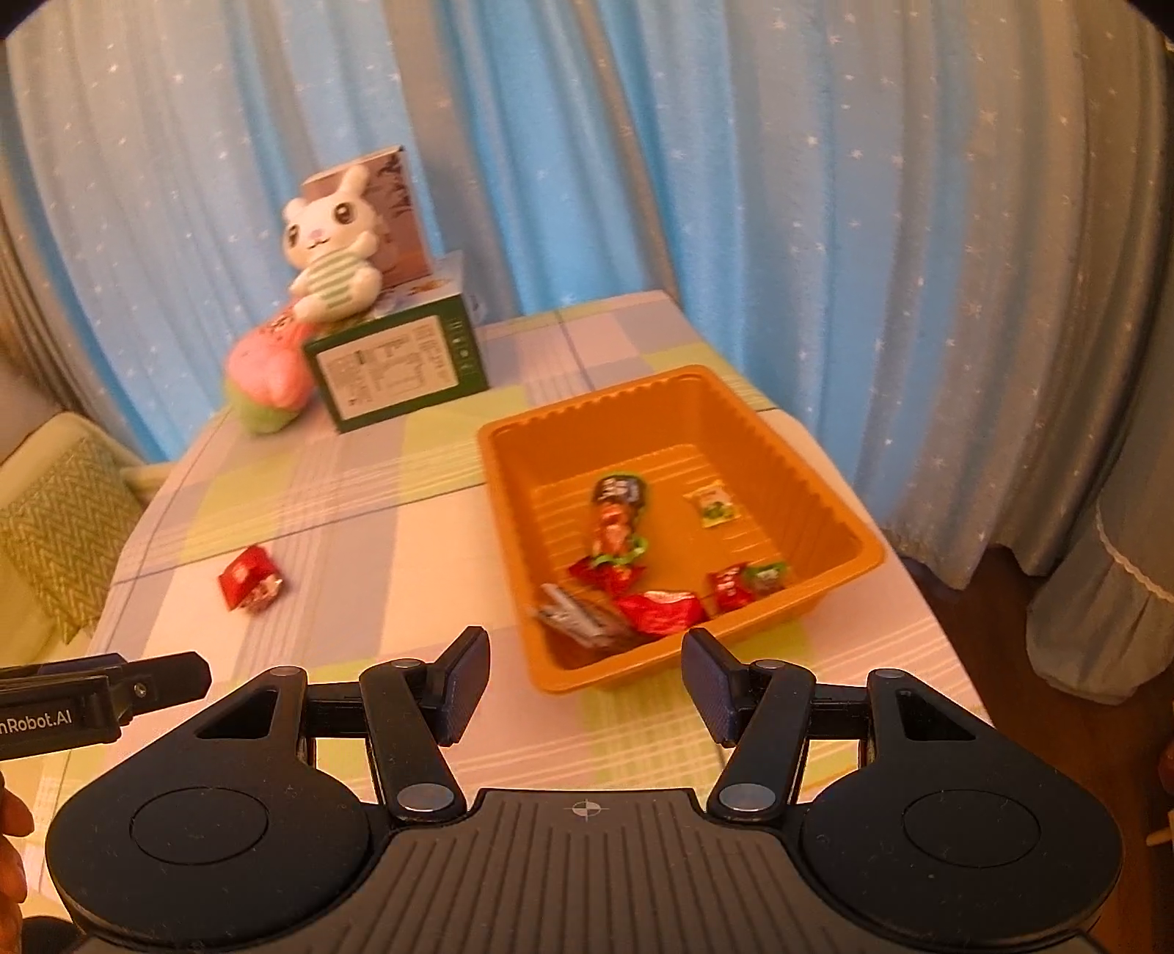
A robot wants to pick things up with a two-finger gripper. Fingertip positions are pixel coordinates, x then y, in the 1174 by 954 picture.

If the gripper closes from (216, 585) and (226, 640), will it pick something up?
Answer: No

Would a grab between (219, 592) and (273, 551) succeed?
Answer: Yes

